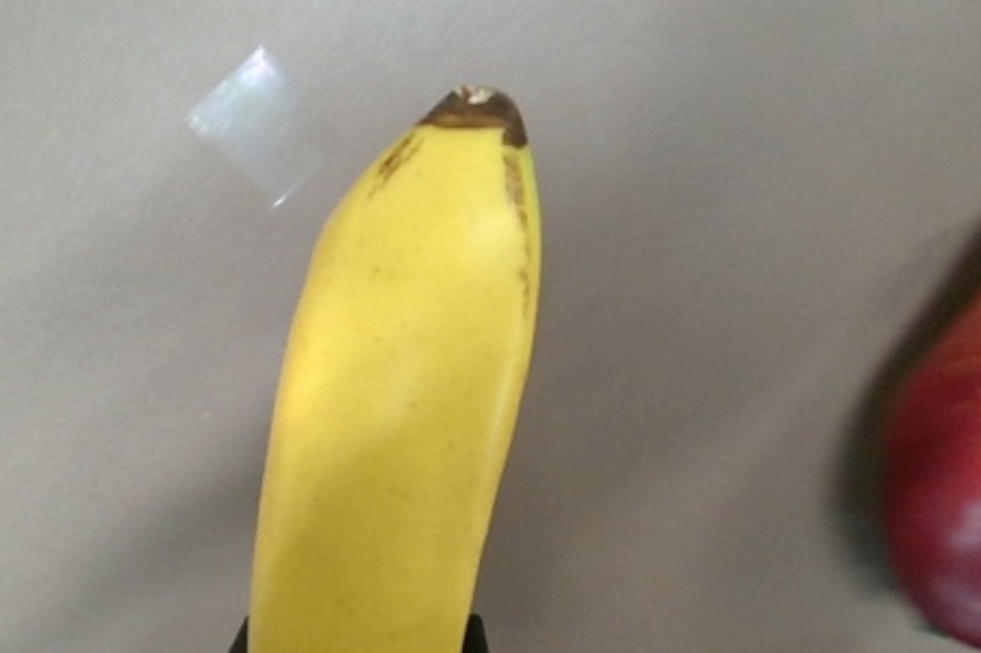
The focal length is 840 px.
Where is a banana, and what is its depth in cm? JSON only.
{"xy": [406, 356], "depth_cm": 10.3}
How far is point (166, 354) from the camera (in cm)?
21.0
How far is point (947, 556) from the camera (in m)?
0.19
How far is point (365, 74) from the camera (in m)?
0.20
